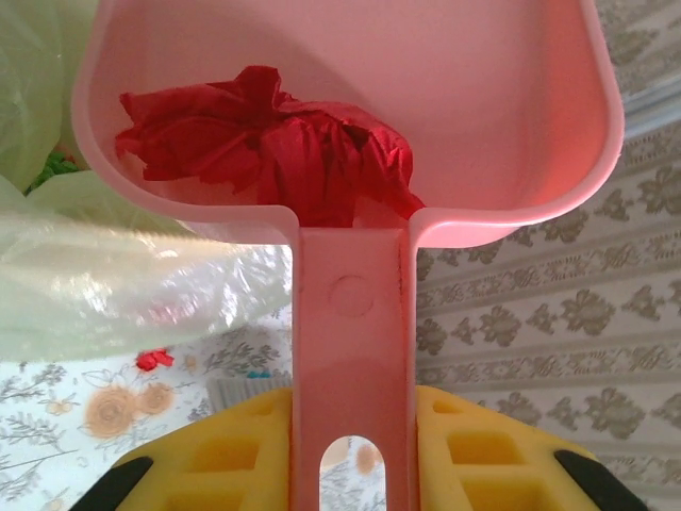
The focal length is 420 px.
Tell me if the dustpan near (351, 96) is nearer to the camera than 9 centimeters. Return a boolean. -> False
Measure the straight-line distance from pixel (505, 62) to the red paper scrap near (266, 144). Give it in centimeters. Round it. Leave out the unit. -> 8
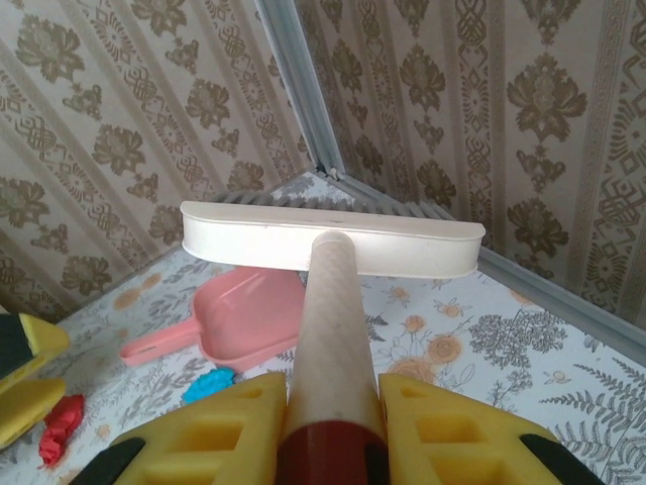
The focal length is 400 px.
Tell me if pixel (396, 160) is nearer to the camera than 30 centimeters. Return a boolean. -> False
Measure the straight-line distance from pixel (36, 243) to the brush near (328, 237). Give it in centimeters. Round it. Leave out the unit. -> 54
